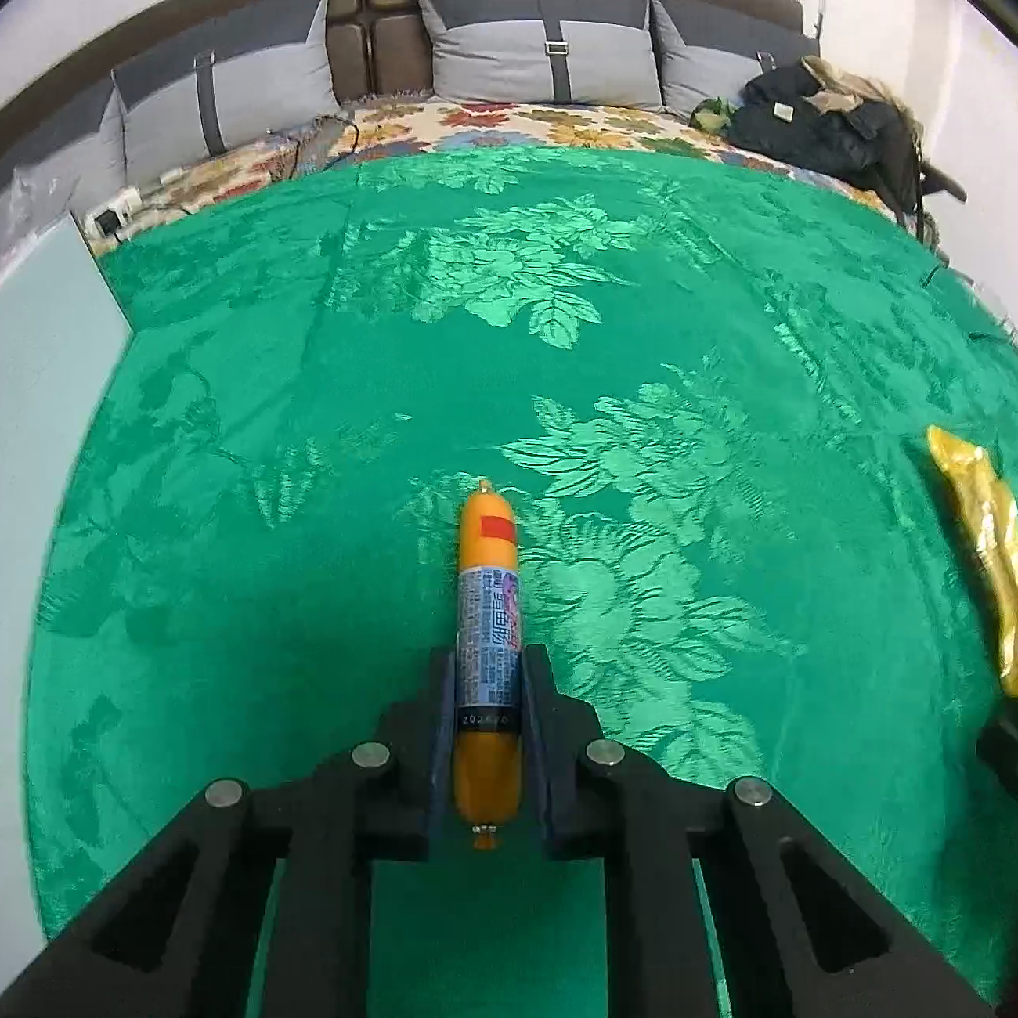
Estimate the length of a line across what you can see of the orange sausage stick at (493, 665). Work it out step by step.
Physical size: about 1.5 cm
Opposite edges: (455, 665), (519, 665)
Size in pixels = 519 - 455 = 64 px
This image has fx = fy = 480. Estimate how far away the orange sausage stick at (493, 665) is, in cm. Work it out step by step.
Distance from the camera = focal length * physical size / size in pixels = 480 * 1.5 / 64 = 11.2 cm
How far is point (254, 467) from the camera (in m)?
0.165
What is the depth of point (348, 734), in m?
0.120
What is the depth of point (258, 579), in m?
0.143
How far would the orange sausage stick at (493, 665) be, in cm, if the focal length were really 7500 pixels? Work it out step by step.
Distance from the camera = focal length * physical size / size in pixels = 7500 * 1.5 / 64 = 175.8 cm
